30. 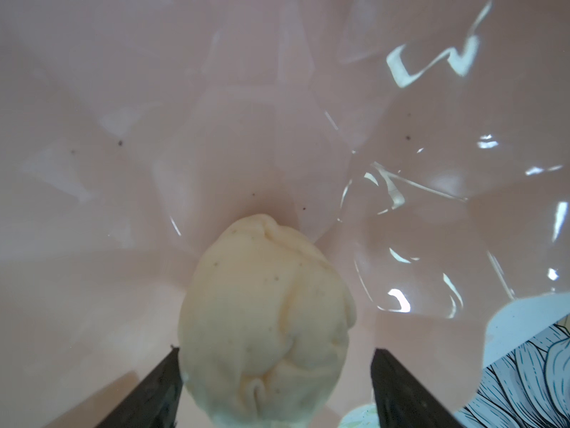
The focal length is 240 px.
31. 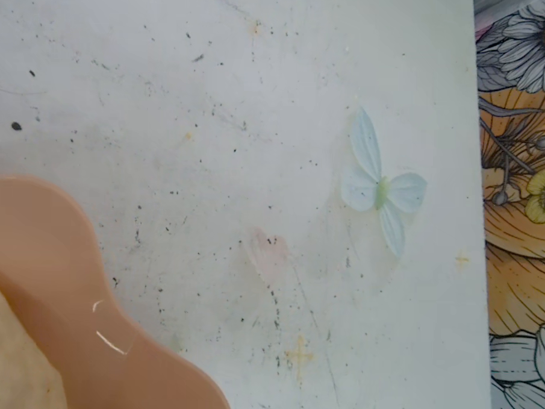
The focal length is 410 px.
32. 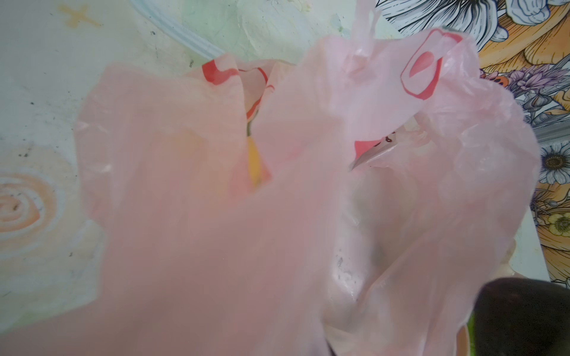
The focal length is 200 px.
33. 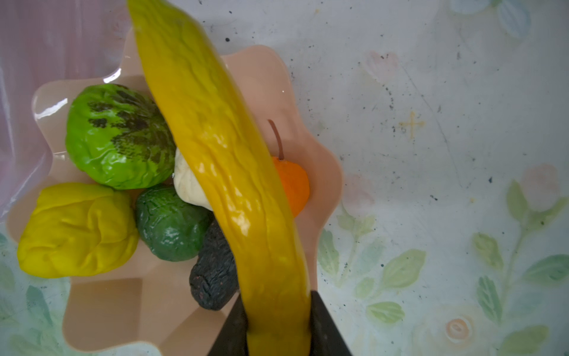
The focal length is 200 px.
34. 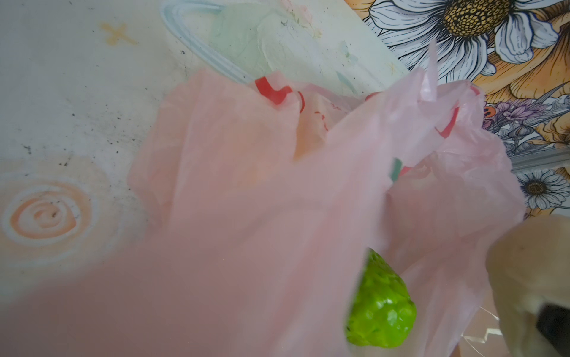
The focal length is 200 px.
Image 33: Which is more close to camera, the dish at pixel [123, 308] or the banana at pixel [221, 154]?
banana
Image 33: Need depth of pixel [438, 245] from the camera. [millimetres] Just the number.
208
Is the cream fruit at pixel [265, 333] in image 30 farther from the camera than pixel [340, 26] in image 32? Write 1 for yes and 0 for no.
0
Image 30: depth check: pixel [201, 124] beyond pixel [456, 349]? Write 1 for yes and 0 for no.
0
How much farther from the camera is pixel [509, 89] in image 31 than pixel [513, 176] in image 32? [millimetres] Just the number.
409
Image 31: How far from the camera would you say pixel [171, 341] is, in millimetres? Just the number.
209
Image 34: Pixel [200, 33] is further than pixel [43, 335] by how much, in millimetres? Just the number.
96
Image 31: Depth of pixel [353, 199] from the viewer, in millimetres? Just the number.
345
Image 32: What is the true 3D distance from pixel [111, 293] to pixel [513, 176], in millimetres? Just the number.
312
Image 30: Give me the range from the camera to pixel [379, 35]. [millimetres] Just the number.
79
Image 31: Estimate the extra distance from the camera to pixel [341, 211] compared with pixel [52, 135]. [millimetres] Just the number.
149
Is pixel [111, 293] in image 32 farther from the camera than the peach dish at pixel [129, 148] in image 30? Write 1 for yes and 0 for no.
1
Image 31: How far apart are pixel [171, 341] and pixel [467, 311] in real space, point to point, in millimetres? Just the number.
318
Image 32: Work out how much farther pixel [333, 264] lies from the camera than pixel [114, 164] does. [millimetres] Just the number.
66
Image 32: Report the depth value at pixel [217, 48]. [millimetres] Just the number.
200
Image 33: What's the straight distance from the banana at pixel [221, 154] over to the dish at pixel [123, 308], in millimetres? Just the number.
198
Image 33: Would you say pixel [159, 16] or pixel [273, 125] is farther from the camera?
pixel [273, 125]
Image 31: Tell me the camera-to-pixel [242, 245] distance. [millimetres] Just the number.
257
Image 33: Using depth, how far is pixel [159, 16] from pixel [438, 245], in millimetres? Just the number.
271
